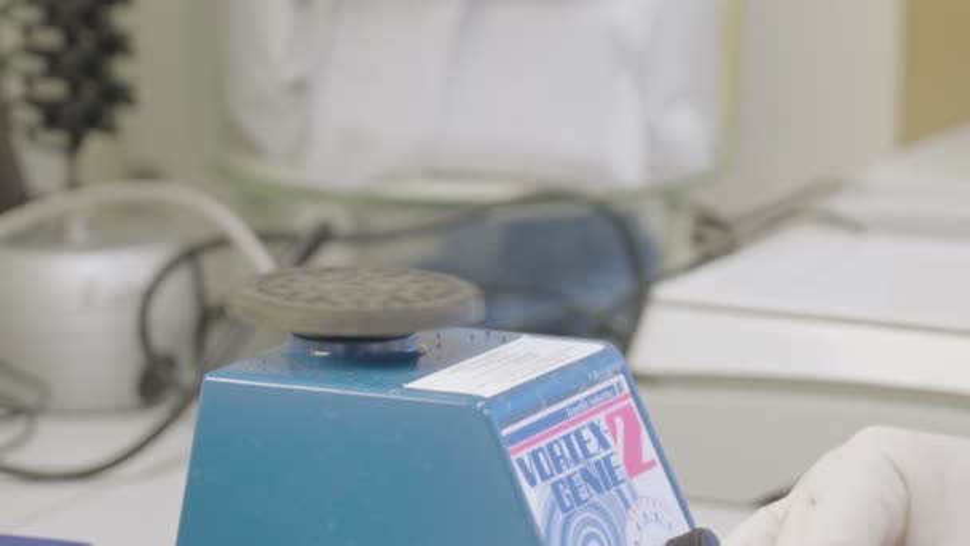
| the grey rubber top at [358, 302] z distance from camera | 69 cm |
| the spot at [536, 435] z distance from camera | 67 cm |
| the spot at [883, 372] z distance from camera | 84 cm |
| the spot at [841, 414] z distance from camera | 83 cm |
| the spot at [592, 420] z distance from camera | 70 cm |
